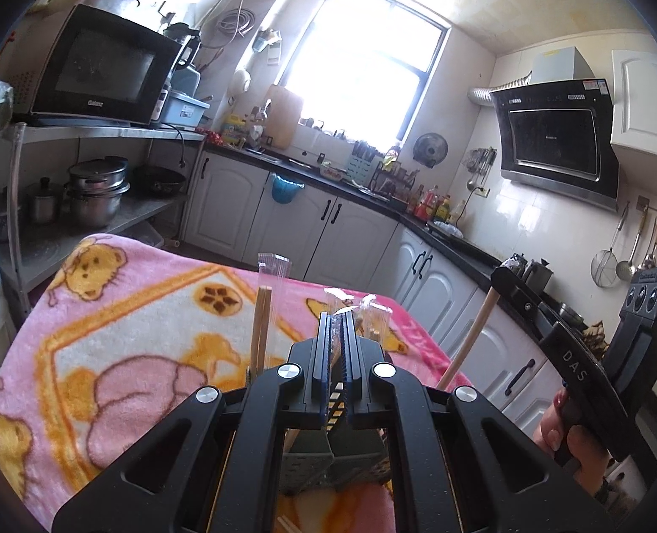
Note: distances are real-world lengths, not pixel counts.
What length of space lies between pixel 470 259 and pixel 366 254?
729 millimetres

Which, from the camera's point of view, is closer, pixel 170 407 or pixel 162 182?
pixel 170 407

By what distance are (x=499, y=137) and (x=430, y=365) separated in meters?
1.918

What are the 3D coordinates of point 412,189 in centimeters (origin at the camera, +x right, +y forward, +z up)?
(66.3, 193.0, 60.9)

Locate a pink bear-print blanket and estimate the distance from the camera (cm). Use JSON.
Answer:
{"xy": [140, 327], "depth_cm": 29.1}

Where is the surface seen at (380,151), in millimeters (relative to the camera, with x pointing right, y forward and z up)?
(415, 1913, 918)

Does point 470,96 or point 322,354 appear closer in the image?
point 322,354

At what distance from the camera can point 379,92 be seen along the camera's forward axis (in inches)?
70.62

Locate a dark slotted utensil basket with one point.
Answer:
[356, 455]

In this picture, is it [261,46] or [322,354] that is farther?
[261,46]

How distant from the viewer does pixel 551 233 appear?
0.989m

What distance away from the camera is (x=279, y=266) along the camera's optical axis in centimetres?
16.6

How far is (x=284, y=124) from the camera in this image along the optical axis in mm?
1721

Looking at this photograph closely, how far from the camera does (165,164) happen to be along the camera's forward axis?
1.268m

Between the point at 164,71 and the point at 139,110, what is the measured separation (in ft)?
0.425

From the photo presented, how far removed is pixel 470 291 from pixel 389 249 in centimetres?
77.2

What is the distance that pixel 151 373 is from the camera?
0.796ft

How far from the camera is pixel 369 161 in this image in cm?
191.1

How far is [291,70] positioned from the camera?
64.98 inches
